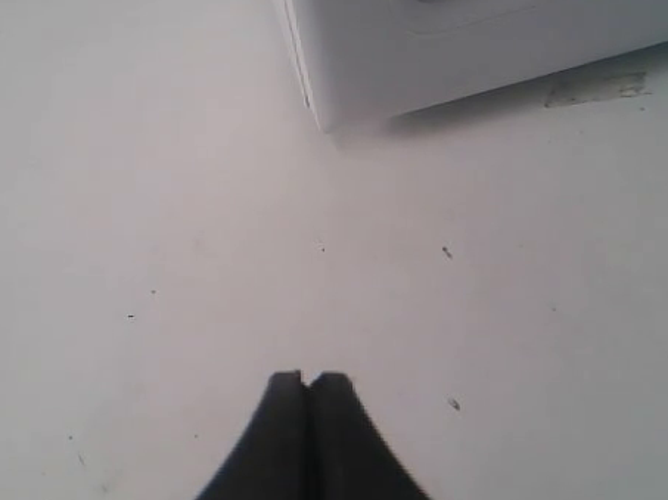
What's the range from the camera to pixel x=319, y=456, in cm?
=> 9.0
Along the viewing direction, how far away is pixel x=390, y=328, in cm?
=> 29.7
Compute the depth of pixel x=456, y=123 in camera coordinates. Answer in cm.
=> 38.6
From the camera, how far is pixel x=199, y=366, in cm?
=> 29.8
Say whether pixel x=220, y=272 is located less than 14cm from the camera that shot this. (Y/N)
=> N.
